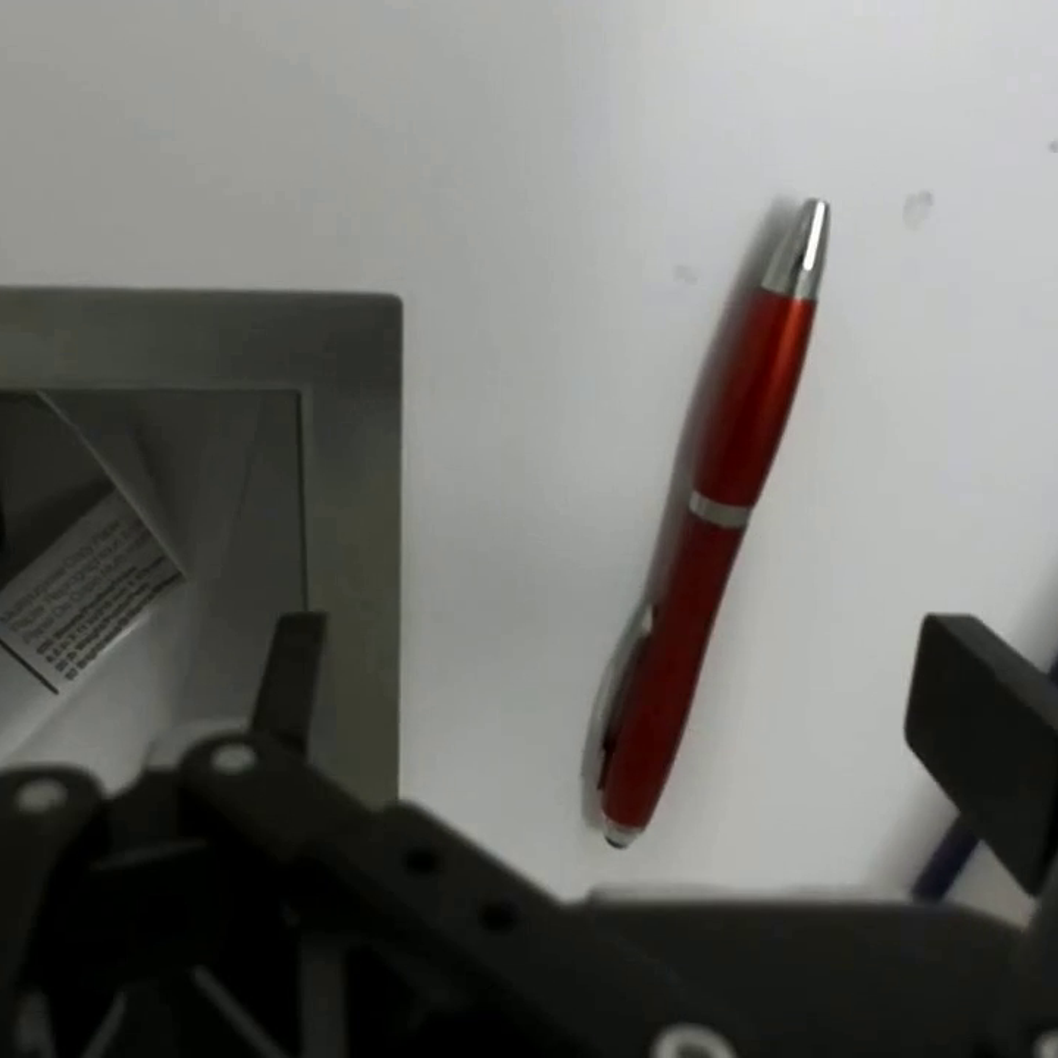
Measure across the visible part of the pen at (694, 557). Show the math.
Real size ≈ 13.3 cm
Edges: (605, 833), (811, 200)
Size in pixels = sqrt((811 - 605)^2 + (833 - 200)^2) = 666 px
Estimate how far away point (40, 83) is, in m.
0.17
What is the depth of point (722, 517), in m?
0.20
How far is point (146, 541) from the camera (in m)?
0.40
